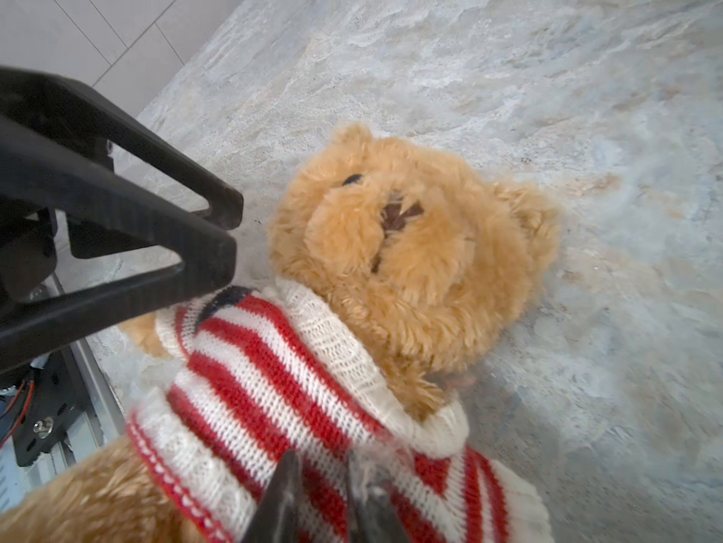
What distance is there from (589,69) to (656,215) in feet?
0.391

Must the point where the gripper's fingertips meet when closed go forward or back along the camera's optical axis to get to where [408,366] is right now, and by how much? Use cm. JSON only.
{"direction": "forward", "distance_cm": 3.4}

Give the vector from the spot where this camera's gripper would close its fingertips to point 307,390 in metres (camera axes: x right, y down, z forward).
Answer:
(-0.003, -0.021, 0.005)

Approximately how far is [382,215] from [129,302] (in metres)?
0.097

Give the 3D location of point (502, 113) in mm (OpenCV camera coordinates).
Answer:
(103, -109, 255)

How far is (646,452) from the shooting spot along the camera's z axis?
14.8 cm

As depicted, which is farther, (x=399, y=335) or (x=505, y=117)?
(x=505, y=117)

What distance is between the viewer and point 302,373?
0.318 ft

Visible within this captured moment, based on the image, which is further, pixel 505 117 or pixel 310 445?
pixel 505 117

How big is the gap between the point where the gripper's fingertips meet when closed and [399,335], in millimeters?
55

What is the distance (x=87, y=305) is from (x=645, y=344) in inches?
9.20

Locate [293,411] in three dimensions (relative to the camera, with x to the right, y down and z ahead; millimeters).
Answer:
(-22, 41, 92)

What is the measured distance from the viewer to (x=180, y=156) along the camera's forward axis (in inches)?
4.78

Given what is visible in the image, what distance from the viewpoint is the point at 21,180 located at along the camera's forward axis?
5.9 cm

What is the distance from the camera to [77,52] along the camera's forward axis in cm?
42.5

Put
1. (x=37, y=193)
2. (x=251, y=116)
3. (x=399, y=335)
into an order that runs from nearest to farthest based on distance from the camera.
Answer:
(x=37, y=193) < (x=399, y=335) < (x=251, y=116)

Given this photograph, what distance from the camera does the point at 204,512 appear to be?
74mm

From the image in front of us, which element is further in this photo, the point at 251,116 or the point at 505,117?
the point at 251,116

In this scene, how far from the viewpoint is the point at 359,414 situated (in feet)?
0.308

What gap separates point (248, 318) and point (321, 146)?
224 millimetres

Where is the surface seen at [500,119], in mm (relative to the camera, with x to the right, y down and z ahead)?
(100, -104, 253)

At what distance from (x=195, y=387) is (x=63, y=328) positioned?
0.041 meters

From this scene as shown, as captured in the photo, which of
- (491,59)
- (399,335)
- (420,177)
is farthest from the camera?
(491,59)

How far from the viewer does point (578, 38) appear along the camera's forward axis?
269 millimetres

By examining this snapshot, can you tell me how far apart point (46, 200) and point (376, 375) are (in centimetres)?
10.0

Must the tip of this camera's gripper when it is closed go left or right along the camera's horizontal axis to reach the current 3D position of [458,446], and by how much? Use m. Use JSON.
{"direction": "right", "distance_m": 0.047}

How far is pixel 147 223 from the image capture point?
76mm
